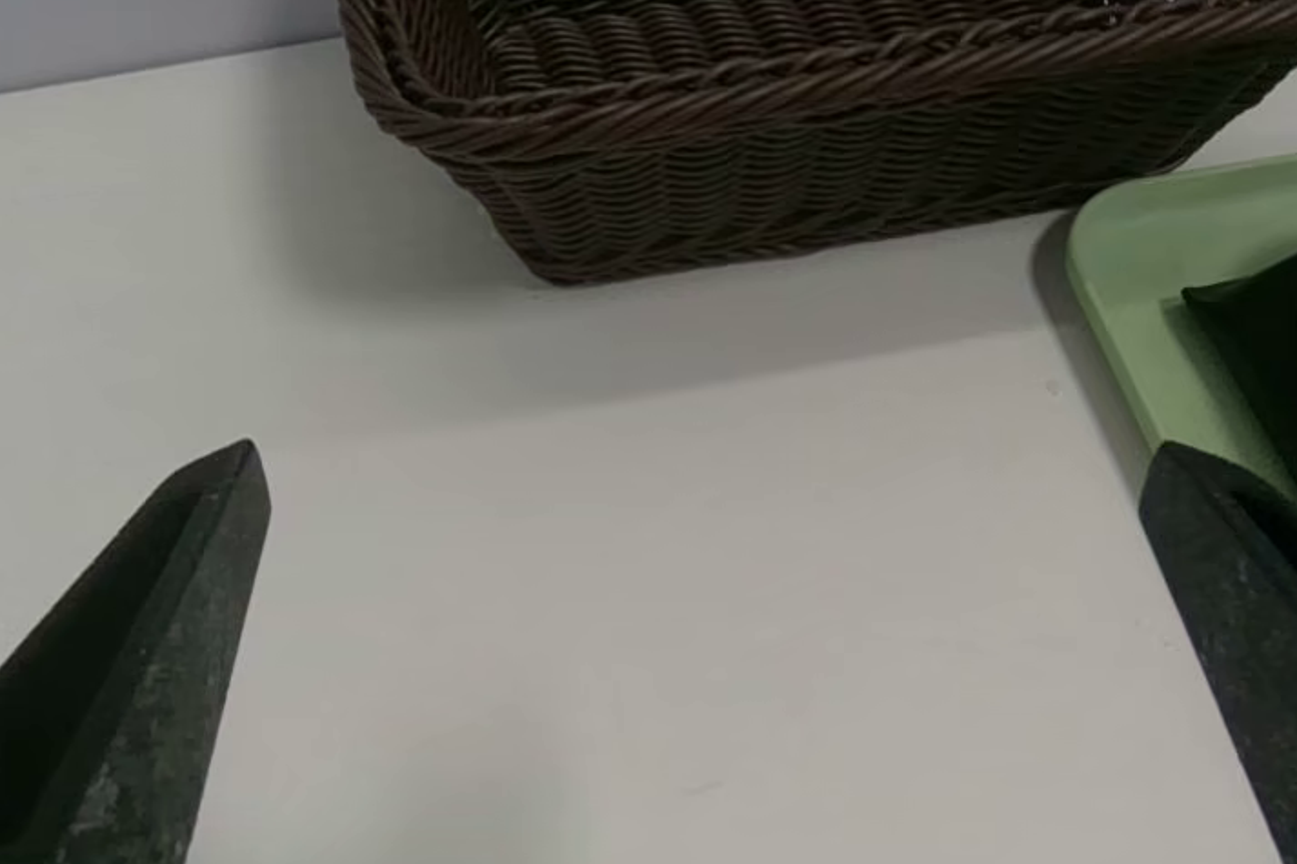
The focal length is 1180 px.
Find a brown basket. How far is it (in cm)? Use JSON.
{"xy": [890, 77], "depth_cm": 29.3}
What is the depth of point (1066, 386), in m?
0.358
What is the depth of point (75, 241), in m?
0.432
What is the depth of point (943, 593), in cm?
32.6
